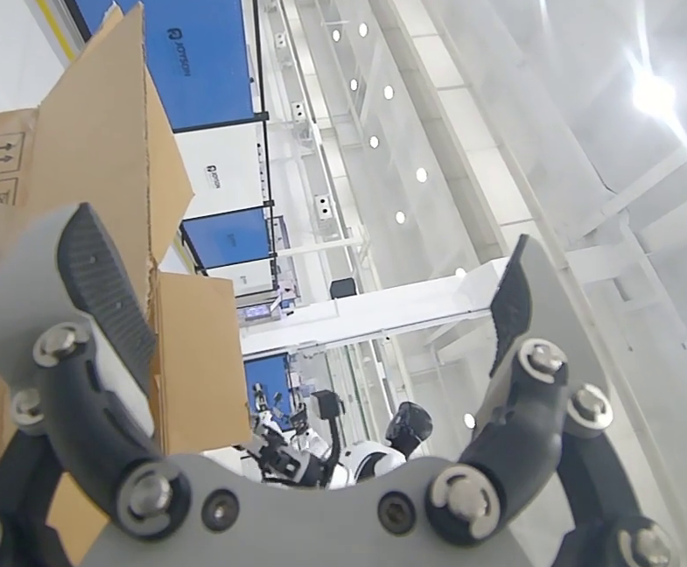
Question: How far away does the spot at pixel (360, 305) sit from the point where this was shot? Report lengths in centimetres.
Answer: 588.6 centimetres, roughly.

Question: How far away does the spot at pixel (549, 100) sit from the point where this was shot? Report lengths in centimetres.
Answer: About 432.5 centimetres from the camera.

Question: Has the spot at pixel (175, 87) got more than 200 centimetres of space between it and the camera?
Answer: yep

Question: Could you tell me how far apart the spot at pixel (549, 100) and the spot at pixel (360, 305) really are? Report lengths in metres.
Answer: Best guess: 3.344 metres.

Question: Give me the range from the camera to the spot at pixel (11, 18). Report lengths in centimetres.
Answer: The depth is 151.5 centimetres.

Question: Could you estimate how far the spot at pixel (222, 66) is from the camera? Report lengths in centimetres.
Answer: I'd estimate 252.6 centimetres.

